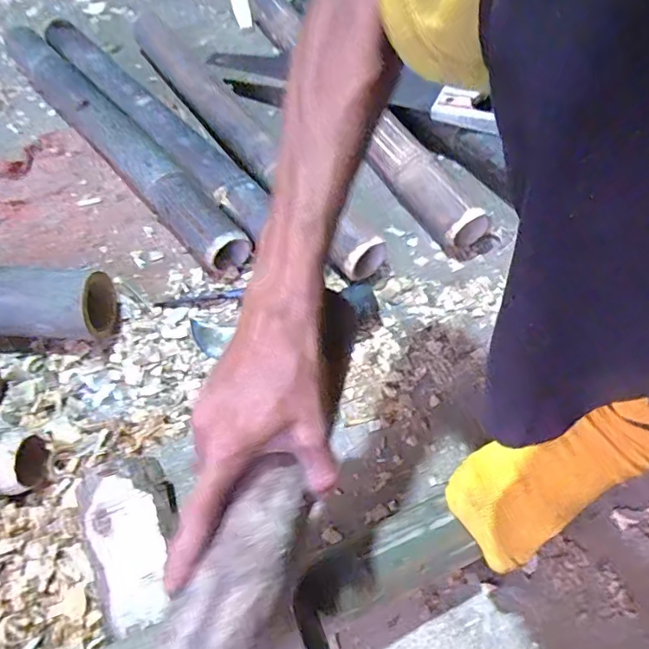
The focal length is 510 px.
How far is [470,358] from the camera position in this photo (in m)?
0.560

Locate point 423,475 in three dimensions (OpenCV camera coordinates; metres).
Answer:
(0.095, 0.146, 0.496)

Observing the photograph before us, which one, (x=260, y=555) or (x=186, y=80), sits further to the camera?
(x=186, y=80)

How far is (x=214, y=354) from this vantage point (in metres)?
0.558

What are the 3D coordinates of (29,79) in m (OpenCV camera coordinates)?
(-0.492, -0.408, 0.852)

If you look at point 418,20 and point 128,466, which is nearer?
point 418,20

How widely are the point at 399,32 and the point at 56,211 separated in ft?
1.849

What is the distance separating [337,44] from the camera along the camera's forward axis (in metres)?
0.289

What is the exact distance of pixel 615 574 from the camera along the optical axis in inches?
17.56

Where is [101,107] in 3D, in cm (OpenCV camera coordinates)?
(-31.1, -30.2, 71.6)

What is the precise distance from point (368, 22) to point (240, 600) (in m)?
0.317

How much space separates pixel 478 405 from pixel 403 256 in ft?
0.676

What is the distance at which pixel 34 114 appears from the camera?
0.821 meters

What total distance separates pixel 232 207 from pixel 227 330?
0.509ft

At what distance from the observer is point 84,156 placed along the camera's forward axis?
28.64 inches

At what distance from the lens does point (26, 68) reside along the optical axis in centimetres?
84.9

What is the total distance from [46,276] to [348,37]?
15.71 inches

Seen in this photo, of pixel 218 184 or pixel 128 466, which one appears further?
pixel 218 184

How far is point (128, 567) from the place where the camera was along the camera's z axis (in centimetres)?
39.6

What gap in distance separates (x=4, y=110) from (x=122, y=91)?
0.241m

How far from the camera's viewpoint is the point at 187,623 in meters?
0.261

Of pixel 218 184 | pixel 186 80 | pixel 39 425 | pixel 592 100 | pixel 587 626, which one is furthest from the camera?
pixel 186 80

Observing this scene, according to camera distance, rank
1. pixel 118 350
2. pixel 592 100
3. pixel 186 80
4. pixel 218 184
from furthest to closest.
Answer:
pixel 186 80, pixel 218 184, pixel 118 350, pixel 592 100
